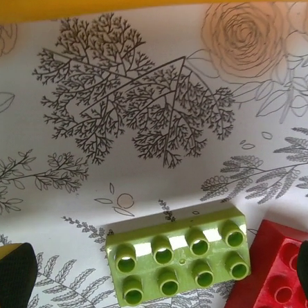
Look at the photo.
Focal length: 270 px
In the approach direction, what's the distance between the fingertips and the lime green brick at (x=176, y=255) (centimeters)? Roughly is fine. 2 cm forward.
How much must you move, and which ways, to put your fingers on the orange-yellow bin at (x=145, y=0) (centimeters)? Roughly is fine. 1 cm left, 8 cm up and 5 cm forward to get there.
The red brick at (x=268, y=284), relative to the gripper: left side or right side? right
